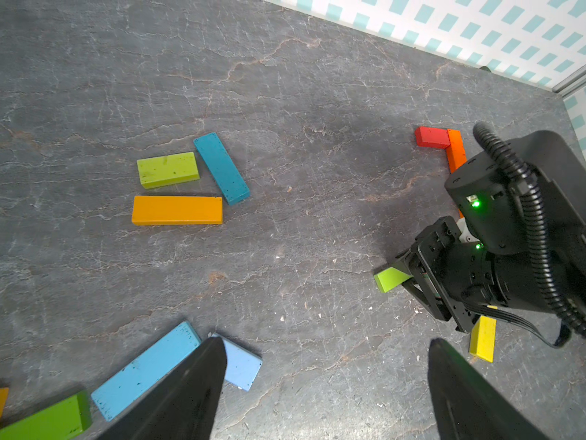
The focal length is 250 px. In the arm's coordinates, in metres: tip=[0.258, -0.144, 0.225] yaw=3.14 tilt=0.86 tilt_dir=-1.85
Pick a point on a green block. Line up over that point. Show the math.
Green block: pixel (166, 170)
Going straight down, the gripper lands at: (268, 324)
Offset right in the picture ≈ -0.130 m
Offset up in the picture ≈ 0.159 m
Picture right, in the arm's axes = (cos(yaw), sin(yaw)) = (cos(3.14), sin(3.14)) = (-1.000, 0.002)
Picture up, in the arm's axes = (-sin(yaw), cos(yaw)) = (-0.002, -1.000)
Move = offset right × picture right + offset up × picture up = -0.130 × (-1.000, 0.002) + 0.159 × (-0.002, -1.000) = (0.130, -0.159) m
Goal = tip + move = (0.258, -0.144) + (0.130, -0.159) = (0.388, -0.303) m
Length of the move = √(0.130² + (-0.159)²) = 0.205 m
Lined up before moving (within 0.02 m)? 0.205 ≥ 0.02, so no
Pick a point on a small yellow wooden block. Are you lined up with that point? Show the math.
Small yellow wooden block: pixel (483, 330)
Going straight down, the gripper lands at: (268, 324)
Offset right in the picture ≈ 0.303 m
Offset up in the picture ≈ -0.014 m
Picture right, in the arm's axes = (cos(yaw), sin(yaw)) = (cos(3.14), sin(3.14)) = (-1.000, 0.002)
Picture up, in the arm's axes = (-sin(yaw), cos(yaw)) = (-0.002, -1.000)
Move = offset right × picture right + offset up × picture up = 0.303 × (-1.000, 0.002) + (-0.014) × (-0.002, -1.000) = (-0.303, 0.015) m
Goal = tip + move = (0.258, -0.144) + (-0.303, 0.015) = (-0.045, -0.129) m
Length of the move = √((-0.303)² + 0.015²) = 0.303 m
Lined up (within 0.02 m)? 0.303 ≥ 0.02, so no
